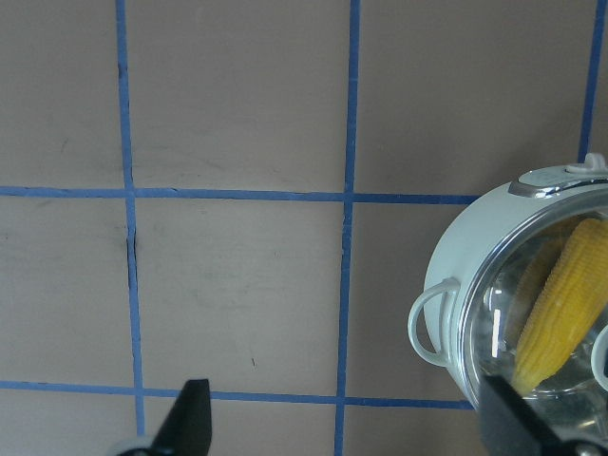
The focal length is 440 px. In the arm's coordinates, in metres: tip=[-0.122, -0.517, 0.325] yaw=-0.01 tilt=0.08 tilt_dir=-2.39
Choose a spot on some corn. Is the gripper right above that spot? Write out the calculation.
Corn: pixel (573, 298)
Where the gripper would land: (334, 235)
Error right in the image ~ 0.209 m
Error up in the image ~ -0.041 m
Image right, in the arm's axes = (cos(yaw), sin(yaw)) = (cos(-0.01), sin(-0.01)) = (1.000, -0.010)
Image up, in the arm's axes = (-sin(yaw), cos(yaw)) = (0.010, 1.000)
Move = error right * image right + error up * image up = 0.209 * (1.000, -0.010) + (-0.041) * (0.010, 1.000) = (0.209, -0.043) m
Goal = tip + move = (-0.122, -0.517) + (0.209, -0.043) = (0.087, -0.560) m
Length of the move = sqrt(0.209**2 + (-0.043)**2) = 0.213 m
Lined up (within 0.02 m)? 0.213 >= 0.02, so no
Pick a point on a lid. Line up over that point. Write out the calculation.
Lid: pixel (533, 322)
Where the gripper would land: (334, 235)
Error right in the image ~ 0.186 m
Error up in the image ~ -0.071 m
Image right, in the arm's axes = (cos(yaw), sin(yaw)) = (cos(-0.01), sin(-0.01)) = (1.000, -0.010)
Image up, in the arm's axes = (-sin(yaw), cos(yaw)) = (0.010, 1.000)
Move = error right * image right + error up * image up = 0.186 * (1.000, -0.010) + (-0.071) * (0.010, 1.000) = (0.185, -0.073) m
Goal = tip + move = (-0.122, -0.517) + (0.185, -0.073) = (0.063, -0.590) m
Length of the move = sqrt(0.185**2 + (-0.073)**2) = 0.199 m
Already lined up (within 0.02 m)? 0.199 >= 0.02, so no
